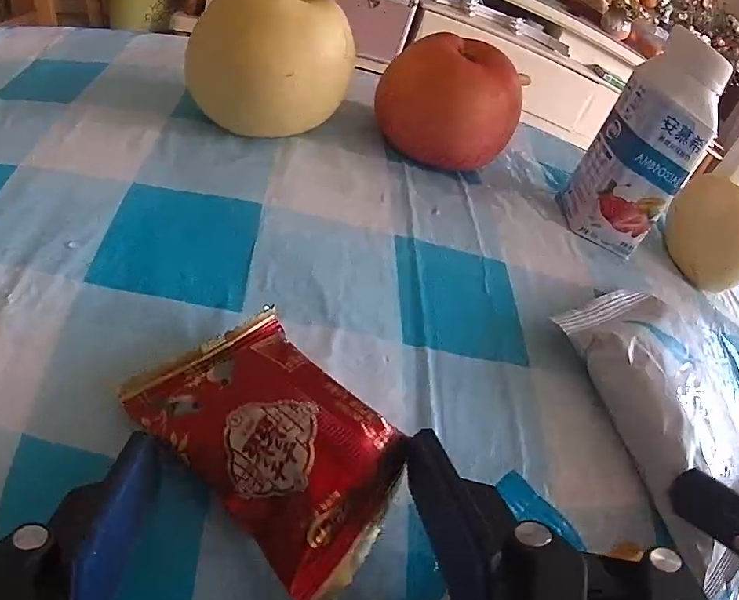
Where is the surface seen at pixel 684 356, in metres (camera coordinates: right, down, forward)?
(0.150, 0.024, 0.191)

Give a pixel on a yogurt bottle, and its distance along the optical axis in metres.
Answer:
(646, 145), 0.215 metres

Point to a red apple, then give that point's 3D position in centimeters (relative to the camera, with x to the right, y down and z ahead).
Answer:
[450,102], at (4.1, -9.4, 21.6)

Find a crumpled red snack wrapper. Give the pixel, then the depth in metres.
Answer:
(278, 451), 0.105 metres

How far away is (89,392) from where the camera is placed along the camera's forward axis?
0.119 m

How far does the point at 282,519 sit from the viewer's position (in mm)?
100

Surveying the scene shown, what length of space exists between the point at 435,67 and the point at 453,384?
149mm

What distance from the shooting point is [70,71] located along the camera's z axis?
221 mm

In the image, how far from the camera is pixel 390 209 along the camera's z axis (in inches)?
8.49

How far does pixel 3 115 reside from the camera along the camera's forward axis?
0.182 metres

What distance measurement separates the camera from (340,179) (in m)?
0.219

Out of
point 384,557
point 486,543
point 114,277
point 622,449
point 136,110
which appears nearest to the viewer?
point 486,543

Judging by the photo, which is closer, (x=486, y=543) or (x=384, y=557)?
(x=486, y=543)

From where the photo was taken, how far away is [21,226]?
14.6cm

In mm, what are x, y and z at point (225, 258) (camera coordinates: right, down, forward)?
(-51, -15, 167)

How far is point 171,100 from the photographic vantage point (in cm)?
22.5

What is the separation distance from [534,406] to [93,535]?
0.498 ft

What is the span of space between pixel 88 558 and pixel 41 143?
0.195m

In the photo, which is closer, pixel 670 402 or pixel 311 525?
pixel 311 525

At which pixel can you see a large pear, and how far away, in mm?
[270, 59], 180 mm

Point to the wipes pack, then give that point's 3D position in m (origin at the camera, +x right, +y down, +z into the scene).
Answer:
(631, 372), at (0.105, 0.027, 0.170)

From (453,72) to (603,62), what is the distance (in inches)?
53.17
